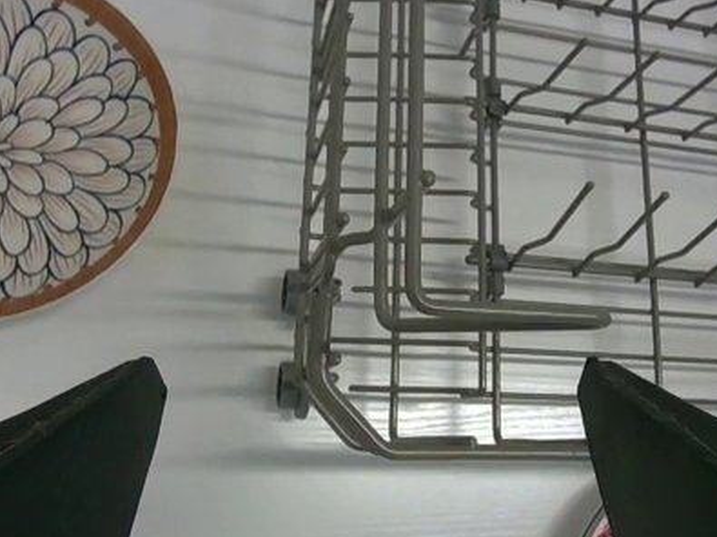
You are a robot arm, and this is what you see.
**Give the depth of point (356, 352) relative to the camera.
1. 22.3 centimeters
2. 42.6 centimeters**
2.

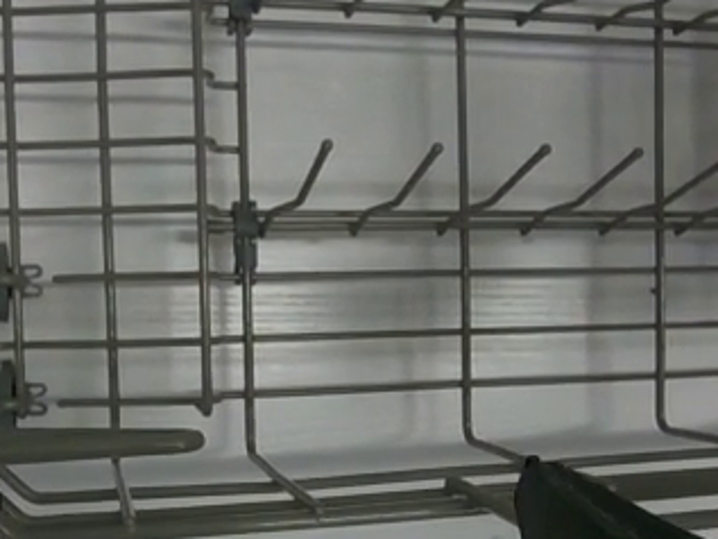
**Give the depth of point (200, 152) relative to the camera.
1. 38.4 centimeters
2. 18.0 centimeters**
1.

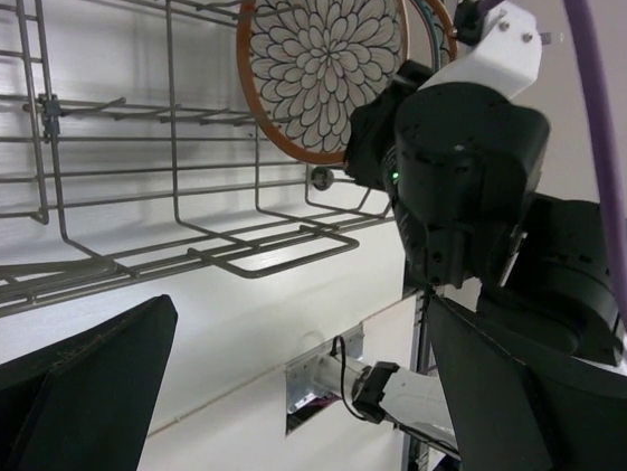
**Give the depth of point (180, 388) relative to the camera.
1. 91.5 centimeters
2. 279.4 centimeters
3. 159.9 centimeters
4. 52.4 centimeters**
4.

